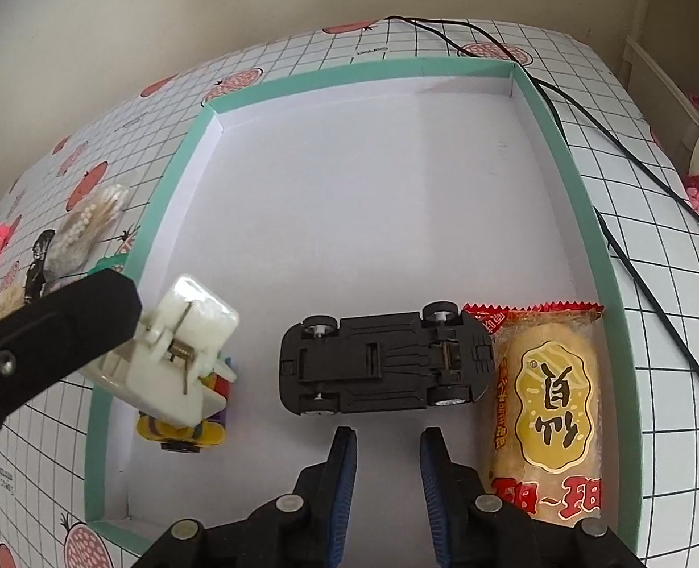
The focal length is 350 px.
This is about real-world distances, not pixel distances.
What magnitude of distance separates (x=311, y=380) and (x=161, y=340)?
5.1 centimetres

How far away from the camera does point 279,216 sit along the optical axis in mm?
193

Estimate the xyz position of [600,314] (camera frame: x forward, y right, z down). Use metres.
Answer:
(0.110, 0.096, 0.008)

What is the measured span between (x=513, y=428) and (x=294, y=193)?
166mm

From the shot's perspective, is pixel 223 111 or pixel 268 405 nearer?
pixel 268 405

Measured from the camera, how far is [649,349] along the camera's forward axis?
0.116 metres

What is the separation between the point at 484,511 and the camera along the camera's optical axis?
0.212 ft

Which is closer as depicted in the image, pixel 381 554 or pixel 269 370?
pixel 381 554

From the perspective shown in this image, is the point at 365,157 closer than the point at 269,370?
No

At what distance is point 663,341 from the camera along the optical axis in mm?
115

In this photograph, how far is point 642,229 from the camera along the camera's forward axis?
0.145m

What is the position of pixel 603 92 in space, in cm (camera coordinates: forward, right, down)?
(21.1, 20.8, -18.1)

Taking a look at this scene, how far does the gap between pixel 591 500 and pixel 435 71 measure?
0.260 m

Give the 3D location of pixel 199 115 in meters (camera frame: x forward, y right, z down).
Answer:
(0.231, -0.116, -0.133)

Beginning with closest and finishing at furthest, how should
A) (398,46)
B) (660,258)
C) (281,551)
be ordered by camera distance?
(281,551) → (660,258) → (398,46)

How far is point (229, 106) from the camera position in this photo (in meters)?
0.243

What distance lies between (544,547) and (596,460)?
0.047 meters

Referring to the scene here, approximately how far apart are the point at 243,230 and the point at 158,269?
58 mm

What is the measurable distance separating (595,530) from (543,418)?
4.5cm

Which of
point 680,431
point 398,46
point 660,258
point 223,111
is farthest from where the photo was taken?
point 398,46

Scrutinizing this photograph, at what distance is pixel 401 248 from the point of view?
0.164m

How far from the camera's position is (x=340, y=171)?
0.654 ft

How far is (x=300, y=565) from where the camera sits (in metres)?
0.056
